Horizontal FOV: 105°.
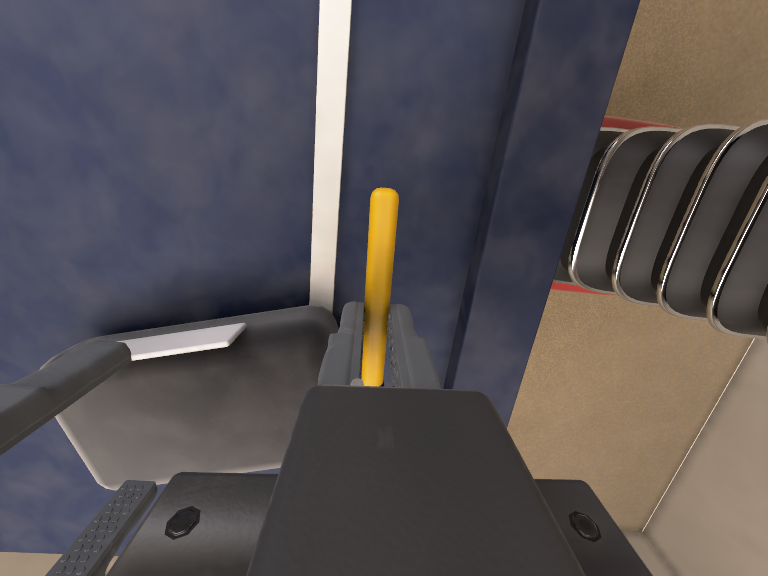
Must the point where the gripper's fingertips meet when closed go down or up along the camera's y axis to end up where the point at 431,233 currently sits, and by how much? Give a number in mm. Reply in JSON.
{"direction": "up", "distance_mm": 60}

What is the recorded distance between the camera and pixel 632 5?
17.3cm

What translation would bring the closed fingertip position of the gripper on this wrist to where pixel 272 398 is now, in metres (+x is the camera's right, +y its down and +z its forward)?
(-0.076, 0.064, 0.045)

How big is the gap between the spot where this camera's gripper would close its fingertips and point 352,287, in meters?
0.087

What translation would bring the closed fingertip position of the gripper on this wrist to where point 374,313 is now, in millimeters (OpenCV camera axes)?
(-1, -2, -8)

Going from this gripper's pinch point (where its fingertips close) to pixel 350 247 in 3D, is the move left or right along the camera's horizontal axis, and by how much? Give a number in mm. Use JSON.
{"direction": "left", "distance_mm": 23}

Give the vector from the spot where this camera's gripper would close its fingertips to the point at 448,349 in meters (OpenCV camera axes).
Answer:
(0.064, 0.041, 0.105)

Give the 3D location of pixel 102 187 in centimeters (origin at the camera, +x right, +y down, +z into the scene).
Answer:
(-20.9, -7.5, 21.9)

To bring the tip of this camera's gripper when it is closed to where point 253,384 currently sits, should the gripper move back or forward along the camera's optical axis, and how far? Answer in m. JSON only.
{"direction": "forward", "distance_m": 0.041}

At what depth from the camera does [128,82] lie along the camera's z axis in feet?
0.651

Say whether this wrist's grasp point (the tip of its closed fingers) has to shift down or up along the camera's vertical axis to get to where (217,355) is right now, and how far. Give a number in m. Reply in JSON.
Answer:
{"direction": "down", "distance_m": 0.030}

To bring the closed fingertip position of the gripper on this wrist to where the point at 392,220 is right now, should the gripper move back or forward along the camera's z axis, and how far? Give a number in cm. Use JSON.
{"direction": "back", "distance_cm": 2.4}

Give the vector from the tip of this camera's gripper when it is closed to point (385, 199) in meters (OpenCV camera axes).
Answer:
(0.005, -0.058, -0.028)

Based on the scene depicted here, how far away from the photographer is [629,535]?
4.842ft

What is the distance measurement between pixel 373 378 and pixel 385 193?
0.343 feet

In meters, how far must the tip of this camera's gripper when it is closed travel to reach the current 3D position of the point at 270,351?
0.086

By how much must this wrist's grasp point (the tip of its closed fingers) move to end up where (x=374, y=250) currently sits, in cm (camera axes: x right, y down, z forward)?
(0.0, -3.5, -1.9)

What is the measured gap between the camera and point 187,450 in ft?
0.742
